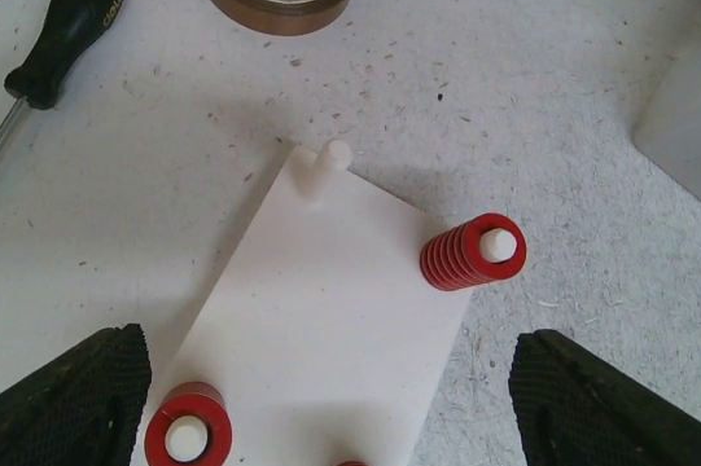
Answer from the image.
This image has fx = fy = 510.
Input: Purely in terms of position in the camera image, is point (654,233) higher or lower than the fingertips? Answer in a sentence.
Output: In the camera image, point (654,233) appears higher than the fingertips.
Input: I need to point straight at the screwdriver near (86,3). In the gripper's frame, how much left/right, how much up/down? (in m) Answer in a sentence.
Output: Aligning the claw with the screwdriver near (86,3) in the gripper's frame takes 0.129 meters to the left and 0.043 meters up.
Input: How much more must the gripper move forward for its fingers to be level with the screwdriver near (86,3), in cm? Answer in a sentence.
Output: In the pointing direction, the distance still to close between the jaws and the screwdriver near (86,3) is 19.7 centimeters.
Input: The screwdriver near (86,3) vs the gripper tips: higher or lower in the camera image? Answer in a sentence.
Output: In the camera image, the screwdriver near (86,3) appears higher than the gripper tips.
